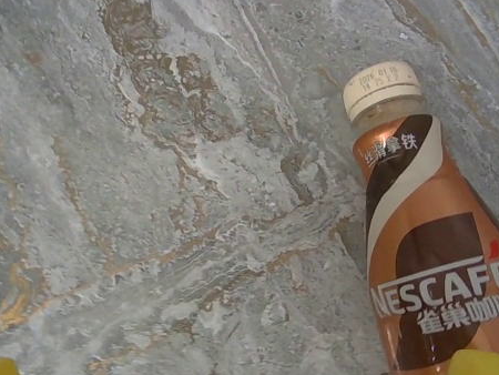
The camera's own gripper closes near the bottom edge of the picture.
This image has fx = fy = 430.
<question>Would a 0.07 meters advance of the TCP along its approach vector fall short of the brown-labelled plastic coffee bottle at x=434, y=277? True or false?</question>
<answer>False.</answer>
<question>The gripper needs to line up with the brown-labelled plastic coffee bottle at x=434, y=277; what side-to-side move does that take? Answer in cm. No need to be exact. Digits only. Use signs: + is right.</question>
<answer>7</answer>
